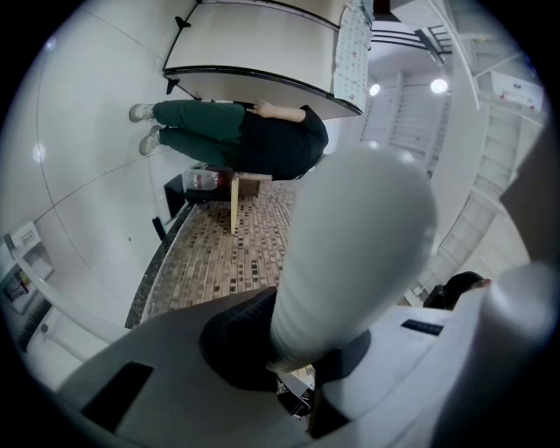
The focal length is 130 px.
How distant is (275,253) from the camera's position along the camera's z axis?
4.113 feet

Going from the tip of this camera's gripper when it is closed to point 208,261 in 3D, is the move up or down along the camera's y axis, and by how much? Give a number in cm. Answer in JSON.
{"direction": "down", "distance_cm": 28.1}

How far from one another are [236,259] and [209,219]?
0.698 metres

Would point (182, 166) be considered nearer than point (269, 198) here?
Yes

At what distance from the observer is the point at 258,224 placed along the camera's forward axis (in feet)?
5.207

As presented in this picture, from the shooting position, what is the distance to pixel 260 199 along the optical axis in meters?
2.194

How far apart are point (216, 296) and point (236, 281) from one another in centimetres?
18.5

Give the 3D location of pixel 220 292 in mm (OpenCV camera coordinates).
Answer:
(-429, 502, 813)

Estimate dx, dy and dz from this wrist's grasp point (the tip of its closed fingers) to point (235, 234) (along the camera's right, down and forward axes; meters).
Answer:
(-0.488, 0.089, 1.240)

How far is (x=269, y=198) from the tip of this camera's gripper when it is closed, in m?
2.262

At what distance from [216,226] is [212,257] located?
1.499 ft

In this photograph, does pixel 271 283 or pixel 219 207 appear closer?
pixel 271 283

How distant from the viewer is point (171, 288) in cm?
72.0

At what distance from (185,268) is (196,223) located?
0.608 meters

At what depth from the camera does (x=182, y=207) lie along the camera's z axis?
1411mm

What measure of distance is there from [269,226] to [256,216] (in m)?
0.251

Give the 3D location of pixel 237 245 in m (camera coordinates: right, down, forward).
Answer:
(-0.422, 0.232, 1.230)

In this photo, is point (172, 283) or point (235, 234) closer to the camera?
point (172, 283)

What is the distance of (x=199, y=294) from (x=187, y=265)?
289 millimetres

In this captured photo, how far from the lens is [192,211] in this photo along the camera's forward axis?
1.506 metres

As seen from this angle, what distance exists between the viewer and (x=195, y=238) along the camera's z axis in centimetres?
116.9

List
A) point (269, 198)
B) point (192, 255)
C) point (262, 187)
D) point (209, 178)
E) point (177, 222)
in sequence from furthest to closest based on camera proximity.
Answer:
point (262, 187), point (269, 198), point (209, 178), point (177, 222), point (192, 255)

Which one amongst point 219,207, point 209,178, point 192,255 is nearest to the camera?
point 192,255

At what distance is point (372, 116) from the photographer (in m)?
4.196

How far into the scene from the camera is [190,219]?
1.378 m

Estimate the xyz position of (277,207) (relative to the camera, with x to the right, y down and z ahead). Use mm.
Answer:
(-53, -216, 2055)
